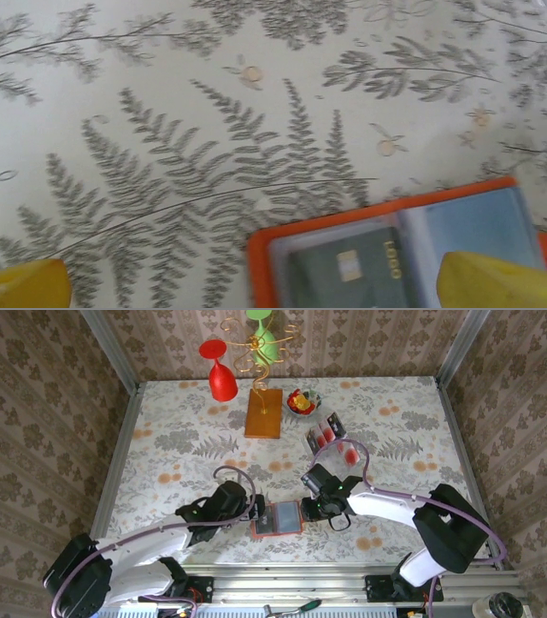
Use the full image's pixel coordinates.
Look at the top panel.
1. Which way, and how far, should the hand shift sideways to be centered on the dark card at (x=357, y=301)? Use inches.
1.7 in to the right.
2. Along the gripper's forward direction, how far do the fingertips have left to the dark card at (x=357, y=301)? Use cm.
3.6 cm.
